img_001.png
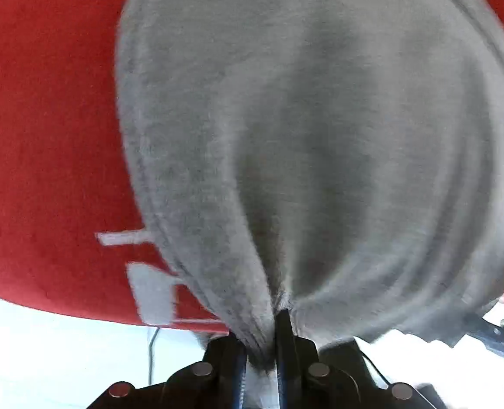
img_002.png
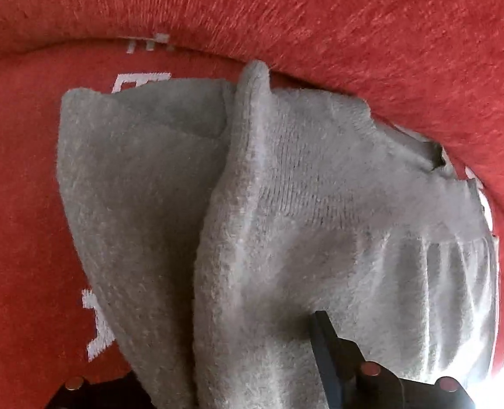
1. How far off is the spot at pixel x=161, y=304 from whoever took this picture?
In camera coordinates, the spot at pixel x=161, y=304 has a depth of 90 mm.
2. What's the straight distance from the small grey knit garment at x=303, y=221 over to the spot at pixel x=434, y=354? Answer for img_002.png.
Going straight from the small grey knit garment at x=303, y=221 to the spot at pixel x=434, y=354 covers 180 mm.
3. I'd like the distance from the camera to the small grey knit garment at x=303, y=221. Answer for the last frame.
Seen from the camera, the small grey knit garment at x=303, y=221 lies at a depth of 133 mm.
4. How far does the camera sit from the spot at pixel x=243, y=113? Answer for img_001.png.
In camera coordinates, the spot at pixel x=243, y=113 has a depth of 90 mm.
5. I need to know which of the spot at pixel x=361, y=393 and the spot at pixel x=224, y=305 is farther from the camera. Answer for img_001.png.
When the spot at pixel x=361, y=393 and the spot at pixel x=224, y=305 are compared by camera distance, the farther is the spot at pixel x=224, y=305.
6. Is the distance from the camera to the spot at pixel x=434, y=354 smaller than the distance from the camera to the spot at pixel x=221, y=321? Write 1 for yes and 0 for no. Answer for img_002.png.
0
